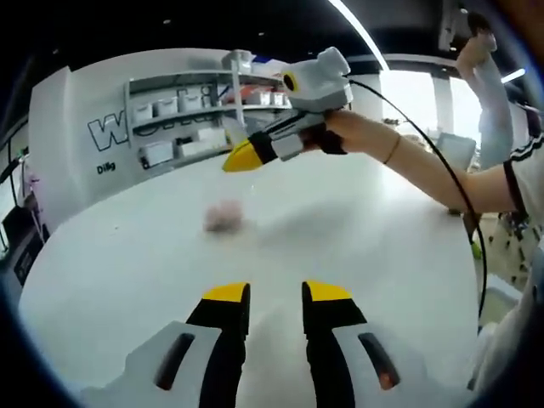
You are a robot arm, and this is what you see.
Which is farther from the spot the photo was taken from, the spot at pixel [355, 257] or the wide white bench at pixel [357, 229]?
the wide white bench at pixel [357, 229]
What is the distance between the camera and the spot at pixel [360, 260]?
0.191 metres
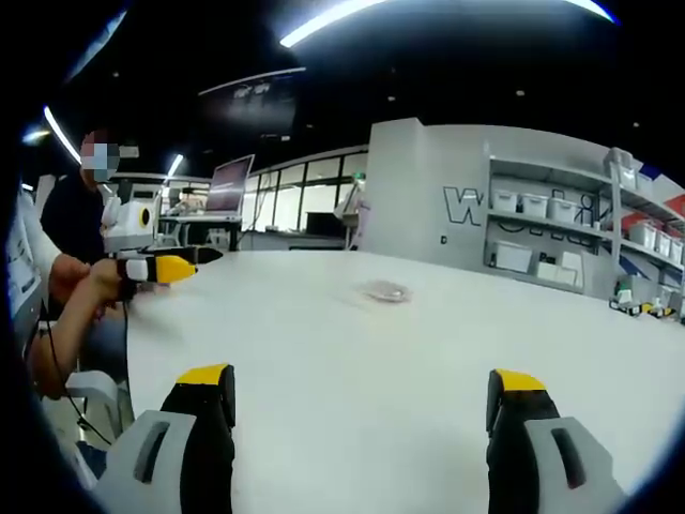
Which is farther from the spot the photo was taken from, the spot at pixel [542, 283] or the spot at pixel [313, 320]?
the spot at pixel [542, 283]
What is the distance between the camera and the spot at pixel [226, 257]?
0.656 metres
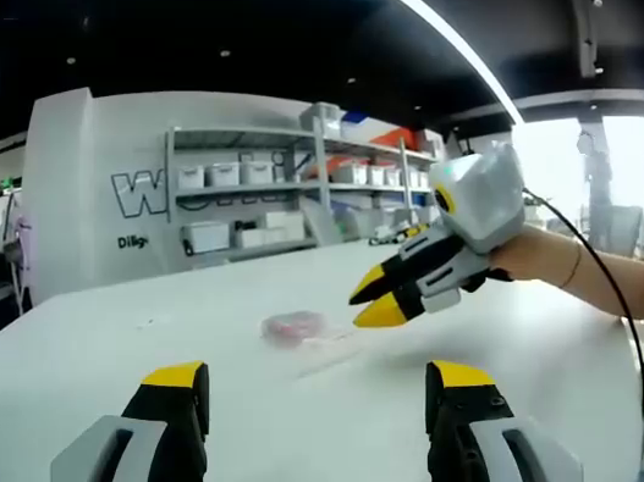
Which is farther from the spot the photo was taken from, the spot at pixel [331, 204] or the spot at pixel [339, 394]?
the spot at pixel [331, 204]
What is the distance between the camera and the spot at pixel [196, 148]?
2.600 metres
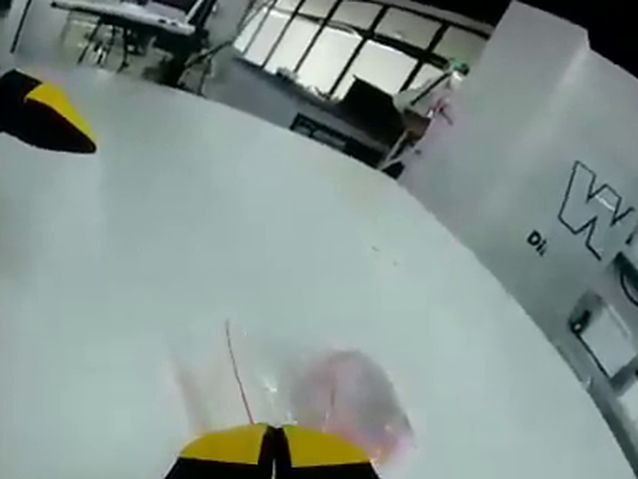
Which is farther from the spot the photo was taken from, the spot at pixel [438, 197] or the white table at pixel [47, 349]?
the spot at pixel [438, 197]
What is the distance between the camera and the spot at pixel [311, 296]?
0.292 metres
